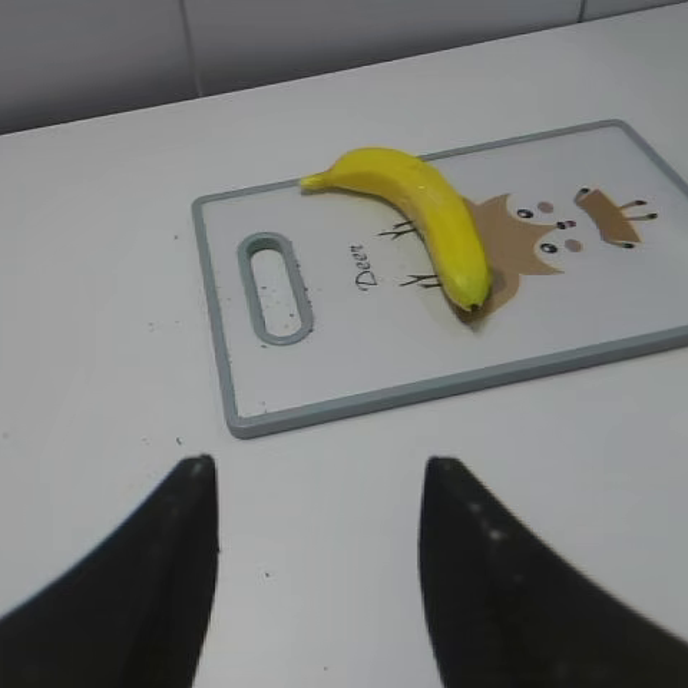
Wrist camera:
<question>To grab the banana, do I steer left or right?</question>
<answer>From what I can see, right.</answer>
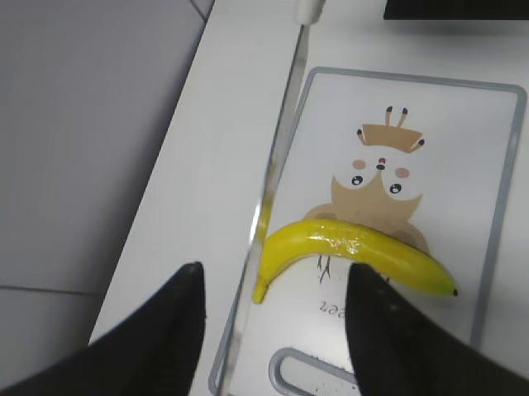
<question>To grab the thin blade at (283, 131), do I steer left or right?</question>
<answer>From what I can see, right.</answer>
